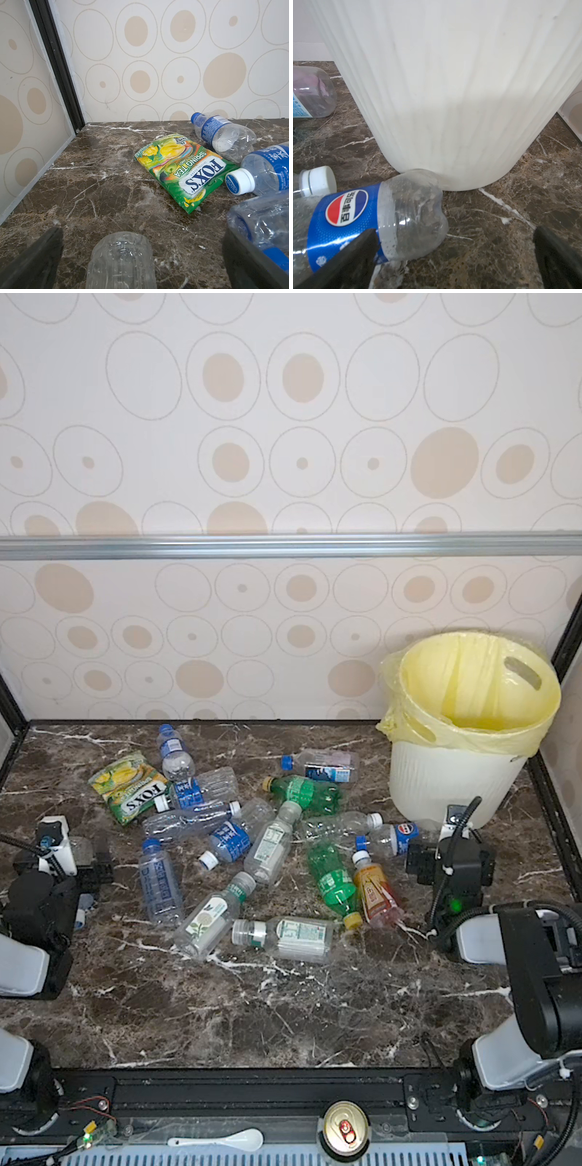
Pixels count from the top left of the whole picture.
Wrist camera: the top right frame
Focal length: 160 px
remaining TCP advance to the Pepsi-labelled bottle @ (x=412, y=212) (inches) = 0.8
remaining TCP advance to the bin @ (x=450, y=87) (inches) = 1.1
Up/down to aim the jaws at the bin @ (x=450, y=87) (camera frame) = up
